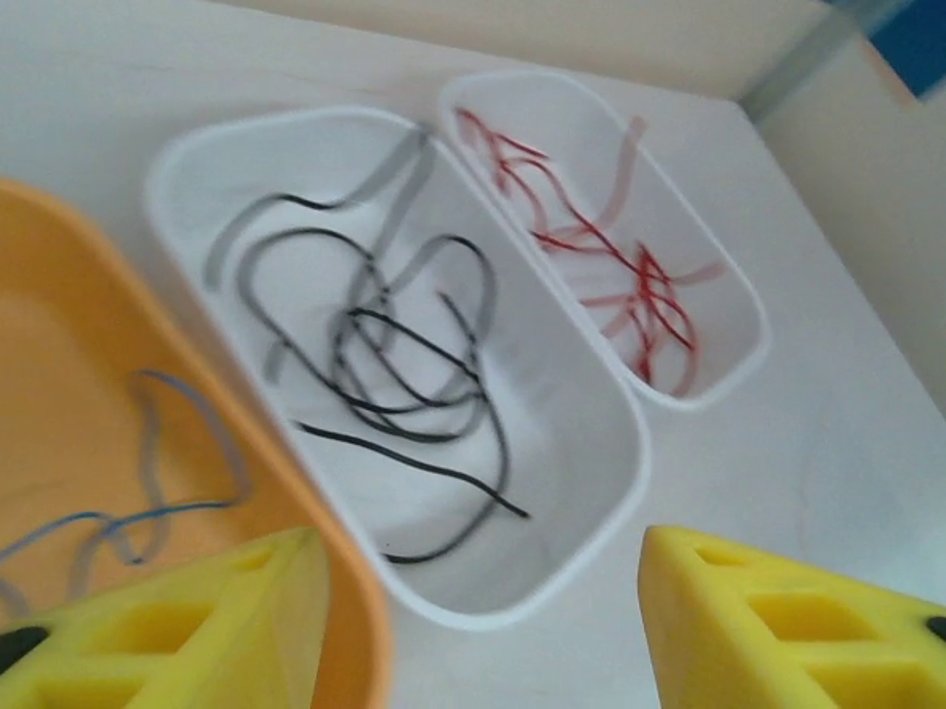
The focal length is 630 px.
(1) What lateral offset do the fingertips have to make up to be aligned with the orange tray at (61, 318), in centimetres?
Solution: About 17.1 cm to the left.
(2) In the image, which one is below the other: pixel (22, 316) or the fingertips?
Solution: In the image, the fingertips are below pixel (22, 316).
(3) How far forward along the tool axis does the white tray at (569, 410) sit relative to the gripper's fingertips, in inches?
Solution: 8.5 in from the fingertips.
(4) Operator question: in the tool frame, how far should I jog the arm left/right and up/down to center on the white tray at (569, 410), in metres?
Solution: Go 0.049 m to the right and 0.116 m down.
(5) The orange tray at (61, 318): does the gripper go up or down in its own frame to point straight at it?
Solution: It's down in the gripper's frame.
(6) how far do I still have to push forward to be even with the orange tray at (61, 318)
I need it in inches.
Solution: Approximately 6.3 in.
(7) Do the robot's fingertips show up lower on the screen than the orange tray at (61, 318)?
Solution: Yes.
